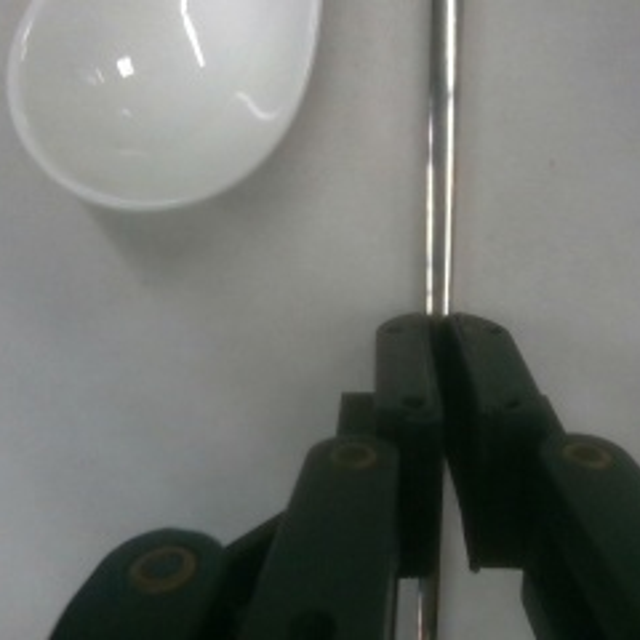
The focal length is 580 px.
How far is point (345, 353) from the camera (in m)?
0.11
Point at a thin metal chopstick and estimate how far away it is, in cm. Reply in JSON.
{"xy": [436, 161], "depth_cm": 10.7}
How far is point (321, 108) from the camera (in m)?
0.11
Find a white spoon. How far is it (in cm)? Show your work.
Location: (158, 100)
Endpoints: (9, 106), (297, 106)
Size in the image = 297 - 9 = 288 px
Actual size ≈ 5.3 cm
Depth = focal length * actual size / size in the image = 580 * 5.3 / 288 = 10.7 cm
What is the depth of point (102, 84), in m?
0.11
